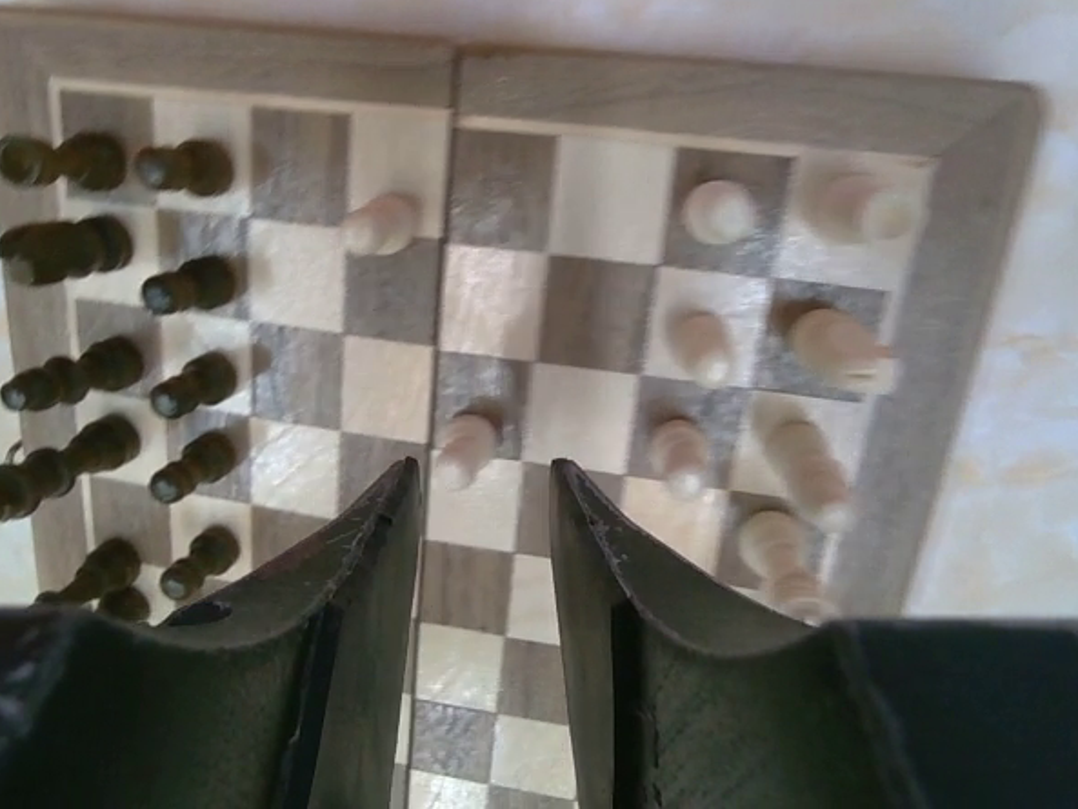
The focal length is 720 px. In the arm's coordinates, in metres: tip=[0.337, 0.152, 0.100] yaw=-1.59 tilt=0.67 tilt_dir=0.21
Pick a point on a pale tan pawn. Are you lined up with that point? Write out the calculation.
Pale tan pawn: pixel (384, 226)
Where the gripper would land if lowered vertically: (524, 403)
Error right in the image ≈ -0.033 m
Error up in the image ≈ 0.050 m
Image right, in the arm's axes = (cos(yaw), sin(yaw)) = (cos(-1.59), sin(-1.59)) = (-0.019, -1.000)
Image up, in the arm's axes = (-sin(yaw), cos(yaw)) = (1.000, -0.019)
Move = error right × image right + error up × image up = -0.033 × (-0.019, -1.000) + 0.050 × (1.000, -0.019) = (0.051, 0.032) m
Goal = tip + move = (0.337, 0.152) + (0.051, 0.032) = (0.388, 0.184) m
Length of the move = √(0.051² + 0.032²) = 0.060 m
Lined up (within 0.02 m)? 0.060 ≥ 0.02, so no
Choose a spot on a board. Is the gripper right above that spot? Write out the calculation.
Board: pixel (549, 168)
Where the gripper would land if lowered vertically: (524, 403)
Error right in the image ≈ 0.006 m
Error up in the image ≈ 0.065 m
Image right, in the arm's axes = (cos(yaw), sin(yaw)) = (cos(-1.59), sin(-1.59)) = (-0.019, -1.000)
Image up, in the arm's axes = (-sin(yaw), cos(yaw)) = (1.000, -0.019)
Move = error right × image right + error up × image up = 0.006 × (-0.019, -1.000) + 0.065 × (1.000, -0.019) = (0.065, -0.007) m
Goal = tip + move = (0.337, 0.152) + (0.065, -0.007) = (0.402, 0.145) m
Length of the move = √(0.065² + (-0.007)²) = 0.065 m
Lined up (within 0.02 m)? 0.065 ≥ 0.02, so no
